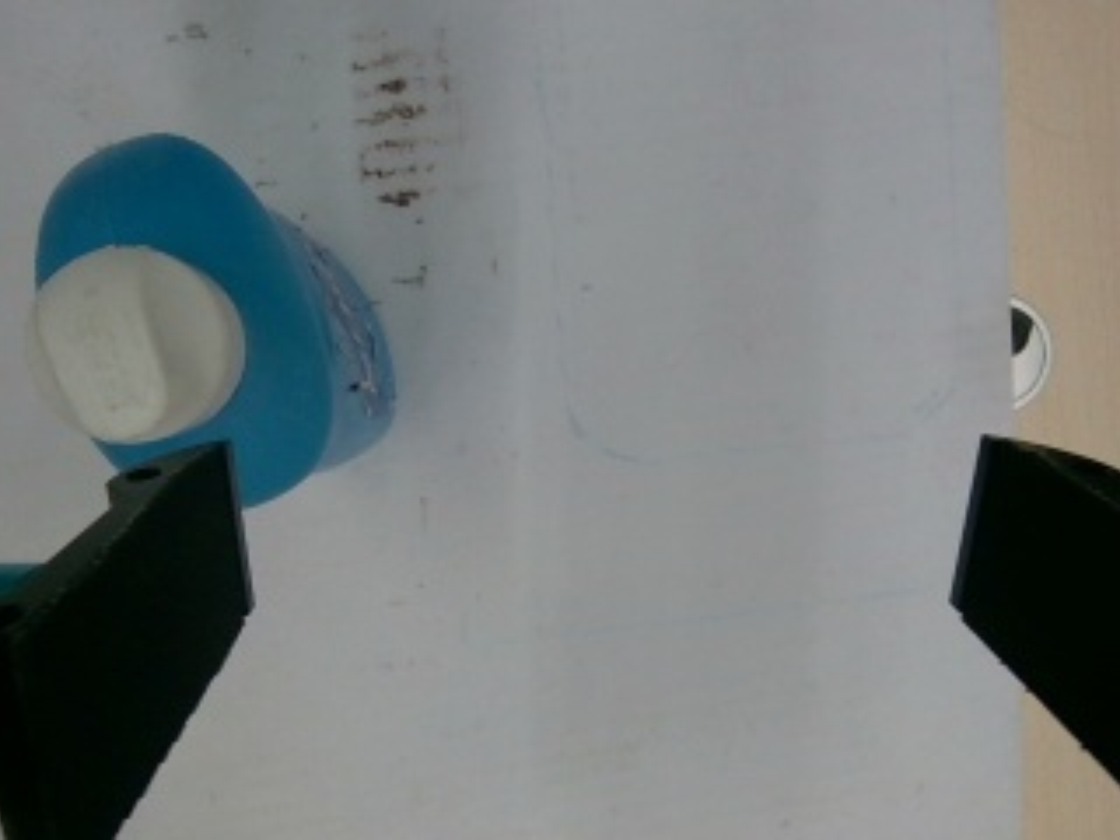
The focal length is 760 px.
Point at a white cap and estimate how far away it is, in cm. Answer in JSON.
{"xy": [134, 323], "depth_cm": 11.9}
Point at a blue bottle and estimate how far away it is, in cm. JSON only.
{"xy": [204, 337], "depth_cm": 12.9}
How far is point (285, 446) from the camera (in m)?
0.162
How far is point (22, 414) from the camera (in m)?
0.304
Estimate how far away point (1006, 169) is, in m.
0.352
